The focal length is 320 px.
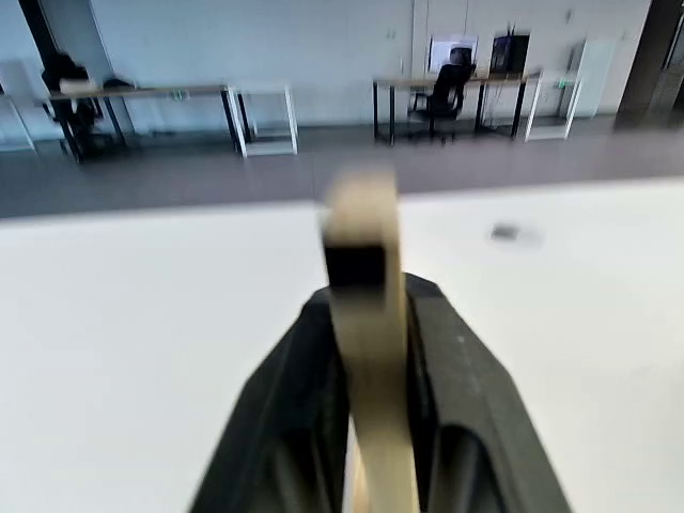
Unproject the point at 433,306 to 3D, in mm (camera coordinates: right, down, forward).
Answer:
(18, 7, 72)

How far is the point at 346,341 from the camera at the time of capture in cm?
6.3

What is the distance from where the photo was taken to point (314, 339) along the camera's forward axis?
2.58 inches

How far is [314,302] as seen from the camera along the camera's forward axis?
7.6 centimetres

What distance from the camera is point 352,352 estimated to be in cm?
6.4

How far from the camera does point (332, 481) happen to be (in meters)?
0.063

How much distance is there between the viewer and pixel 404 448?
7.7 centimetres

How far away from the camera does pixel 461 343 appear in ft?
0.209

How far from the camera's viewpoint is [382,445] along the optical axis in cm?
7.9

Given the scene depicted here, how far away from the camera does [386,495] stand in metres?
0.091
